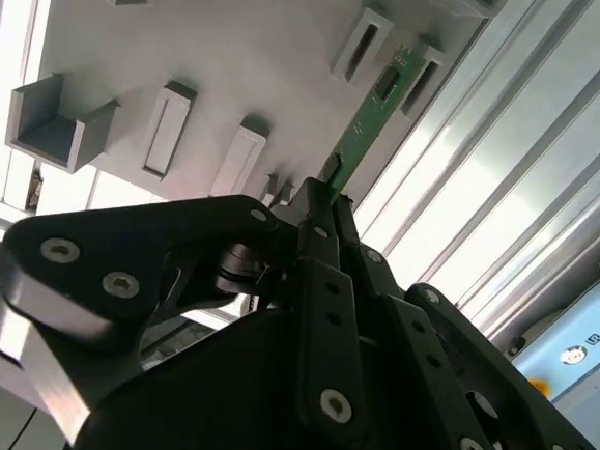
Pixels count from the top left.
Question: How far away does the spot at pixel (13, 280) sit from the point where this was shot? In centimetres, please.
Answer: Close to 6.8 centimetres.

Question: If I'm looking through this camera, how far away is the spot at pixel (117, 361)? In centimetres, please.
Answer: Somewhere near 7.1 centimetres.

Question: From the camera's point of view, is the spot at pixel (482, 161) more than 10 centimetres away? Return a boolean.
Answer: true

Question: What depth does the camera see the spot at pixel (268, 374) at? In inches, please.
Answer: 2.9 inches from the camera.

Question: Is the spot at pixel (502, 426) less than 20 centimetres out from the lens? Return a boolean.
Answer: true

